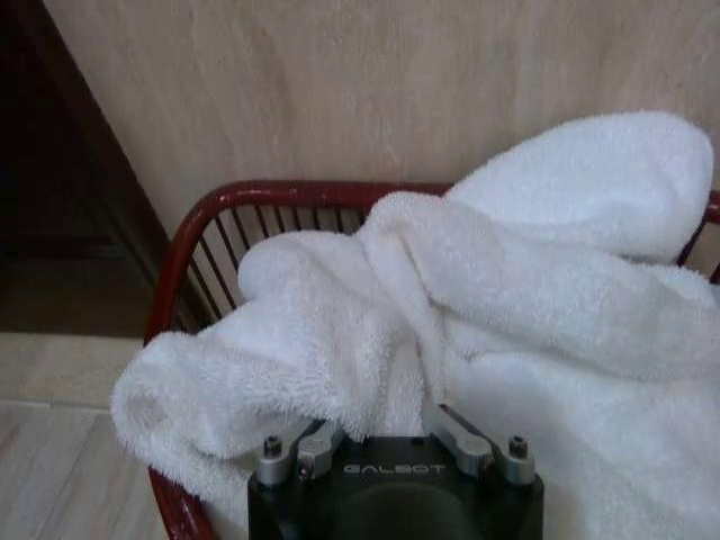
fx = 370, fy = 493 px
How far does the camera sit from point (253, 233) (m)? 0.308
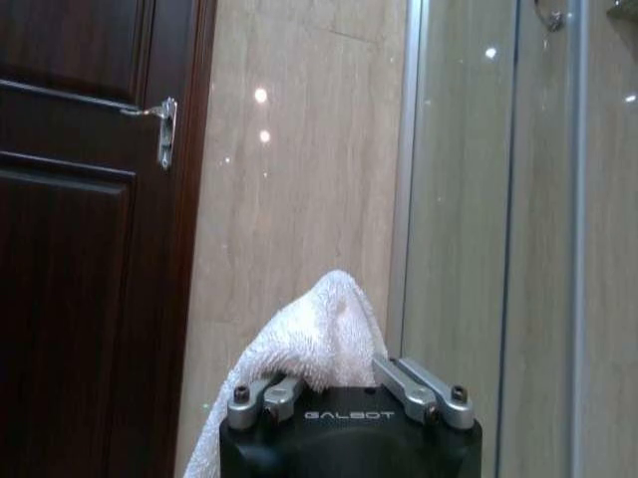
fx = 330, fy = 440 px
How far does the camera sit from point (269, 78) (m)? 0.833
